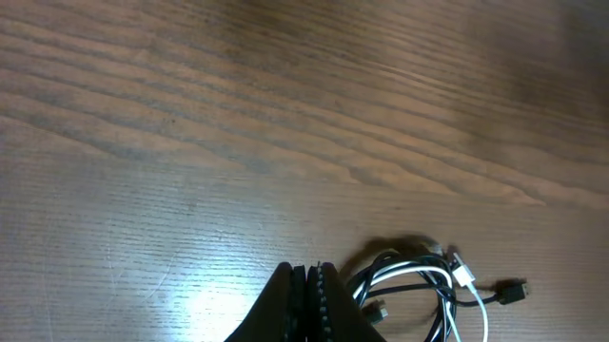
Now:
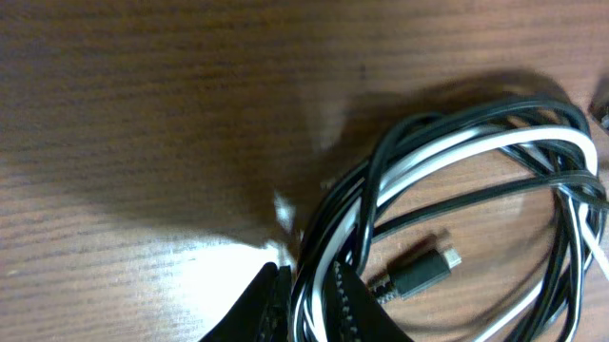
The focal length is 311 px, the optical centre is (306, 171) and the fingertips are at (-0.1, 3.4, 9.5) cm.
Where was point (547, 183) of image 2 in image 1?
[433, 287]
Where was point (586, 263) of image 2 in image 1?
[448, 331]
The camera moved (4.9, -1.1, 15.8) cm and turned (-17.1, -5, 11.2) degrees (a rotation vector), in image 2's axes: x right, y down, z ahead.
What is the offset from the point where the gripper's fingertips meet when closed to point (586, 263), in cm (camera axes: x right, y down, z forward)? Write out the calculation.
In image 1: (448, 331)
Lens distortion: small
With the camera's turn undone = (448, 331) rotated by (17.1, 5, -11.2) degrees = (487, 201)
Disparity in x = 487 - 586 = -99 px
Pixels from centre = 487 - 306 = 181 px
Depth = (focal length × move right - pixels from centre × move ahead) / disparity = (311 × 4.9 - 181 × 15.8) / (-99) = (1523.9 - 2859.8) / (-99) = -1335.9 / (-99) = 13.5 cm
Right of the camera ≈ 12.3 cm
Down from the camera ≈ 4.1 cm
Offset = (right, down, depth) - fingertips = (12.3, 4.1, 13.5) - (-0.1, 3.4, 9.5) = (12.4, 0.7, 4.0) cm
Between the fingers? no
